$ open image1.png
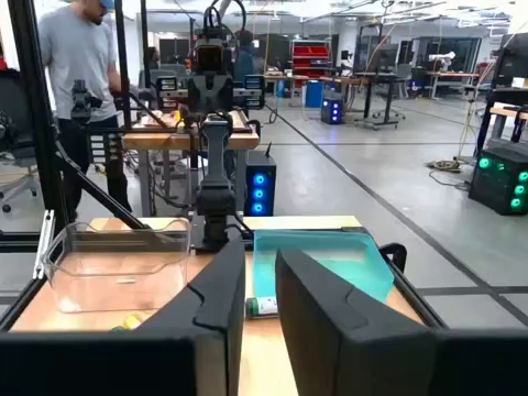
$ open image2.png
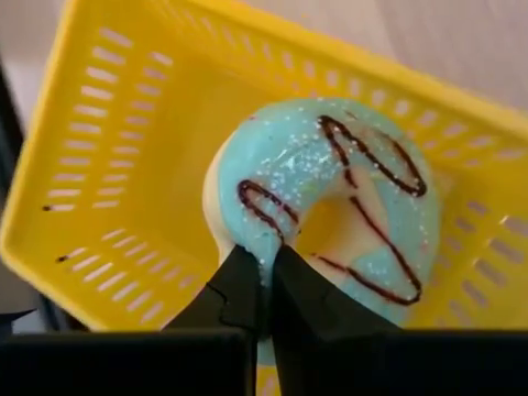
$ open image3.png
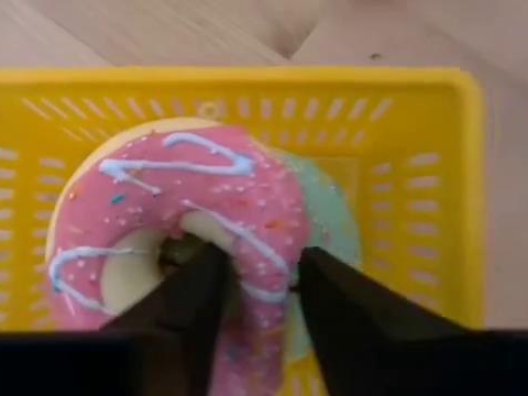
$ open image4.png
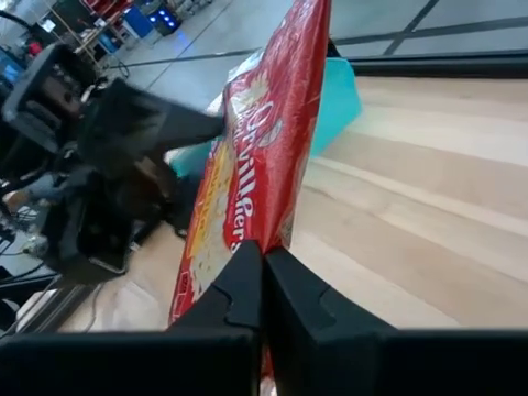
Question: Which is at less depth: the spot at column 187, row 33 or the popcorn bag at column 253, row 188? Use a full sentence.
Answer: The spot at column 187, row 33 and the popcorn bag at column 253, row 188 differ in depth, and the closer of them is the popcorn bag at column 253, row 188.

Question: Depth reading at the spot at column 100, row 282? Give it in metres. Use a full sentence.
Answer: Measured from the camera, the spot at column 100, row 282 is 0.24 m away.

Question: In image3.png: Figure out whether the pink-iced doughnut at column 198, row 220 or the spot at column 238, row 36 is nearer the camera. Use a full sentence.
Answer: Between the spot at column 238, row 36 and the pink-iced doughnut at column 198, row 220, the one more in the foreground is the pink-iced doughnut at column 198, row 220.

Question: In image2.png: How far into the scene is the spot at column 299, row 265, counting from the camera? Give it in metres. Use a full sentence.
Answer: The estimated depth of the spot at column 299, row 265 from the camera is 0.09 m.

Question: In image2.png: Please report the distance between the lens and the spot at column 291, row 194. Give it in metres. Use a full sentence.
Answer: In camera coordinates, the spot at column 291, row 194 has a depth of 0.10 m.

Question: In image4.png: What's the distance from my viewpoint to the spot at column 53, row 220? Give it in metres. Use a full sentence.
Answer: The distance from the camera to the spot at column 53, row 220 is 0.22 m.

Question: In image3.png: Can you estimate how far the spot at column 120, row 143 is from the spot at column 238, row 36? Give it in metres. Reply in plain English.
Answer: Straight-line distance, the spot at column 238, row 36 to the spot at column 120, row 143: 0.09 m.

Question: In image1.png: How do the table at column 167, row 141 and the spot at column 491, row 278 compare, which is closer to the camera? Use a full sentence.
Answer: In the comparison between the table at column 167, row 141 and the spot at column 491, row 278, the closer to the camera is the table at column 167, row 141.

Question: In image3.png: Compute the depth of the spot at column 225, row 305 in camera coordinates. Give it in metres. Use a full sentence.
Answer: Looking through the camera, the spot at column 225, row 305 is about 0.09 m away.

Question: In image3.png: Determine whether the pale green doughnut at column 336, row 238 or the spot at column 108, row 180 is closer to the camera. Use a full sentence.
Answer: Out of the pale green doughnut at column 336, row 238 and the spot at column 108, row 180, closest to the camera is the spot at column 108, row 180.

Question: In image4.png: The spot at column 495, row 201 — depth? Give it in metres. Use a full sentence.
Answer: Seen from the camera, the spot at column 495, row 201 lies at a depth of 0.31 m.

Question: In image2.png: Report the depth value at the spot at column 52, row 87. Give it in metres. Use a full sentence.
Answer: The spot at column 52, row 87 lies at roughly 0.12 m from the camera.

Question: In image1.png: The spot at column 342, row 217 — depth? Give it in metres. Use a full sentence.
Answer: The z-distance from the camera to the spot at column 342, row 217 is 1.05 m.

